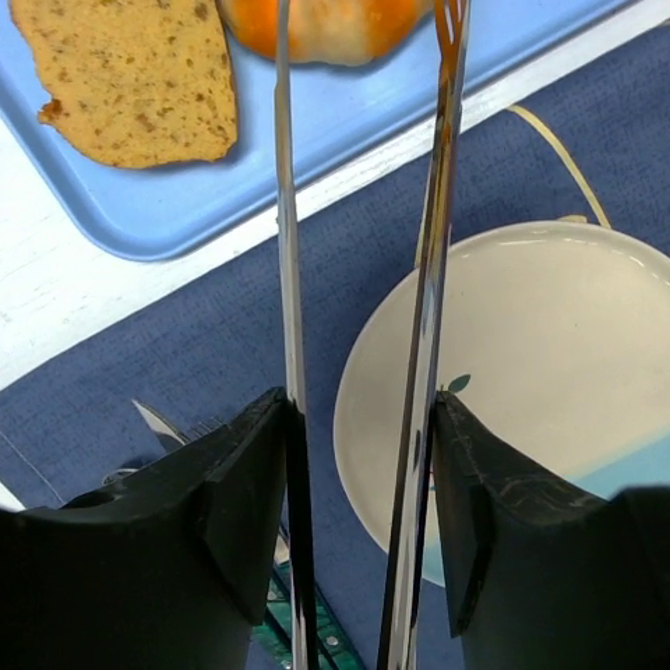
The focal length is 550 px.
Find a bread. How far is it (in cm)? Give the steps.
Position in the image: (134, 73)
Edge pixels: (42, 84), (232, 84)
Size in pixels = 232 - 42 = 190 px
Real size ~ 7.5 cm
Distance from the camera = focal length * real size / size in pixels = 550 * 7.5 / 190 = 21.7 cm
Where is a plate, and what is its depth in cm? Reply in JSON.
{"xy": [584, 348], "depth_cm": 27.7}
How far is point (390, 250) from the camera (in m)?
0.261
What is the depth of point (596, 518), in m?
0.040
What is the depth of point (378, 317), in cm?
26.4
